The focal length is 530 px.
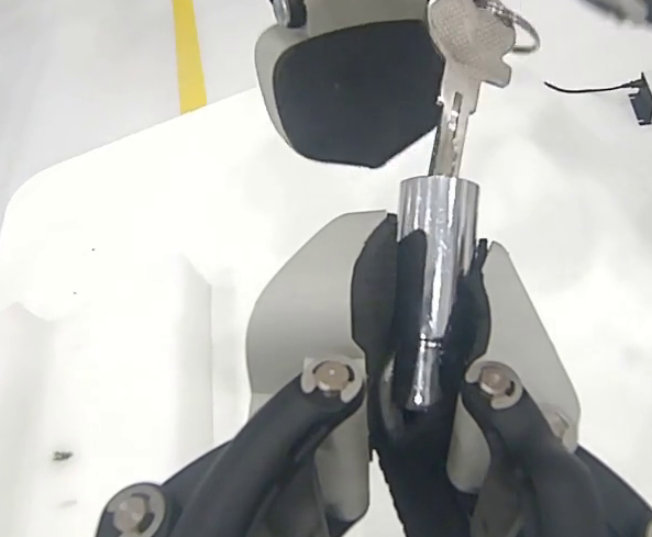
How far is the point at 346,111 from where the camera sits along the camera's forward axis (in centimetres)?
16.9

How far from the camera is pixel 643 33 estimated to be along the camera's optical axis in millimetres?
1478

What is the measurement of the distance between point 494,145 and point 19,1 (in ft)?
12.326

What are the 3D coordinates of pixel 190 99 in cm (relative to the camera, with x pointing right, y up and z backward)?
(-48.8, 61.3, -194.5)

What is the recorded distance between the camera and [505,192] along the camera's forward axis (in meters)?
0.437

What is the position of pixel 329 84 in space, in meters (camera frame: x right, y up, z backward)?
(0.001, 0.057, -0.162)

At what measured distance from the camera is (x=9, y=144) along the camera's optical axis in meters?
2.148

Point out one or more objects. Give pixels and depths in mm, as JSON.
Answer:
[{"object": "silver key", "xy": [467, 47], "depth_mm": 107}]

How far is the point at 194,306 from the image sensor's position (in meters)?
0.425

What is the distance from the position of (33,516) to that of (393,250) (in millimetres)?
379

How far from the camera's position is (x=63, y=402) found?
0.423m

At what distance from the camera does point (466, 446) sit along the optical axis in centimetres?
8.7

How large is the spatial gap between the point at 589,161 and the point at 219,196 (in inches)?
13.94

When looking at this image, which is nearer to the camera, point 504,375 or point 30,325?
point 504,375

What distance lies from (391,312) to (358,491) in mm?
34

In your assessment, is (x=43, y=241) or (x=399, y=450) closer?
(x=399, y=450)

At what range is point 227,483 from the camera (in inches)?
2.96

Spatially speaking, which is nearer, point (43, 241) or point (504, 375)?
point (504, 375)
